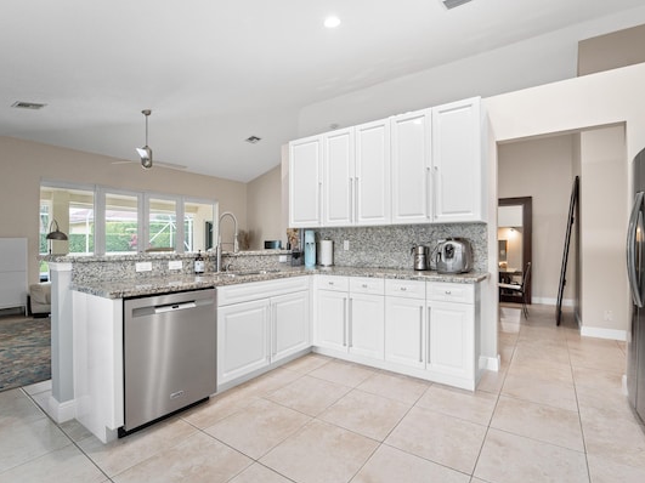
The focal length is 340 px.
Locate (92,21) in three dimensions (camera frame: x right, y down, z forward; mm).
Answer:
(-1772, -1714, 2755)

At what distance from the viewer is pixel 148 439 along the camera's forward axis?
2149 mm

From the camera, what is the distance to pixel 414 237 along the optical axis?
3.53 meters

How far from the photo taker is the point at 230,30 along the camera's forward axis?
9.79ft

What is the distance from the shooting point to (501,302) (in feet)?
21.4

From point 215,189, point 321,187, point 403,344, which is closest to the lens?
point 403,344

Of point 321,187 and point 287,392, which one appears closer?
point 287,392

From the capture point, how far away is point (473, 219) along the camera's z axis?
9.21 feet

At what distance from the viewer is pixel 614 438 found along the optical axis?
1.96 m

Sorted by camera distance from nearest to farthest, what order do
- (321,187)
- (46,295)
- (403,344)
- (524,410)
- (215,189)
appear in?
(524,410), (403,344), (321,187), (46,295), (215,189)

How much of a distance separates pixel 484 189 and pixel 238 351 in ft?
8.08

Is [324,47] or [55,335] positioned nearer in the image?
[55,335]

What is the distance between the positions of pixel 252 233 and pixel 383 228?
21.9 feet

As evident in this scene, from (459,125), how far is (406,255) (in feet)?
4.59

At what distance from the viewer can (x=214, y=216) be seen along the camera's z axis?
9245 millimetres

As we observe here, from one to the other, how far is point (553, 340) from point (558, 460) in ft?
8.75

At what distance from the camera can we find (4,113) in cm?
473

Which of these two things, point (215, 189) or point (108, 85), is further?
point (215, 189)

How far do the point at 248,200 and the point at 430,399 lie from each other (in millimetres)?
8237

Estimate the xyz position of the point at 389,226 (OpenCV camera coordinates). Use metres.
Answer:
(0.74, -0.17, 3.69)

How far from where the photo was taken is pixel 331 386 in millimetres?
2825

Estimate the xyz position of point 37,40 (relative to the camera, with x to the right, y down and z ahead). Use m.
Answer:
(-2.35, -1.67, 2.97)

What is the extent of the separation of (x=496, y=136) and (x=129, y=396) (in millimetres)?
3540
